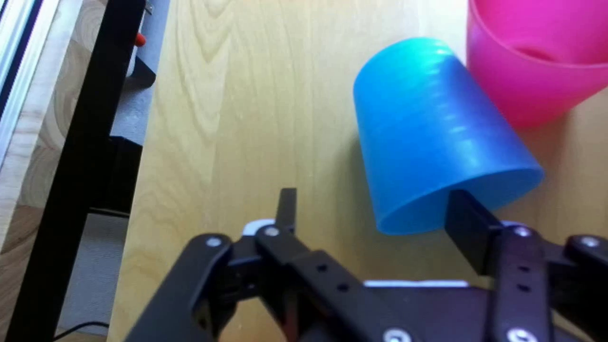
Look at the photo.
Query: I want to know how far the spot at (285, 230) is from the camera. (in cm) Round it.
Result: 12 centimetres or so.
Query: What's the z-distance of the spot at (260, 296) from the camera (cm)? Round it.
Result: About 12 centimetres.
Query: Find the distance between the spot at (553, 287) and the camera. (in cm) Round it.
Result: Estimated at 11 centimetres.
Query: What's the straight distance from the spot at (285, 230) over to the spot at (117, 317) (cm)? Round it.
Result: 19 centimetres or so.
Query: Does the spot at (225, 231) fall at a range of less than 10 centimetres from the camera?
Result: No
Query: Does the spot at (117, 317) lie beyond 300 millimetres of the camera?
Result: No
